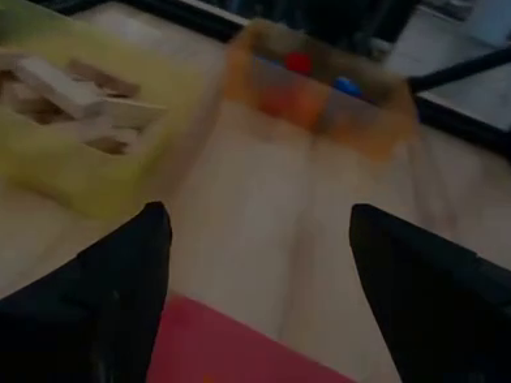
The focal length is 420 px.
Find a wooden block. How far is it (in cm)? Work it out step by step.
Pixel: (74, 95)
Edge pixels: (20, 59), (98, 111)
Size in the image = √((98 − 20)² + (111 − 59)²) = 94 px
True size ≈ 8.2 cm
Depth = focal length × true size ÷ size in the image = 420 × 8.2 ÷ 94 = 36.6 cm
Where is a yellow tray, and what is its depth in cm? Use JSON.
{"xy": [95, 180], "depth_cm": 30.0}
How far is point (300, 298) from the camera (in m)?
0.323
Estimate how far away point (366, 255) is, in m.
0.096
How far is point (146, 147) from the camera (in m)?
0.361
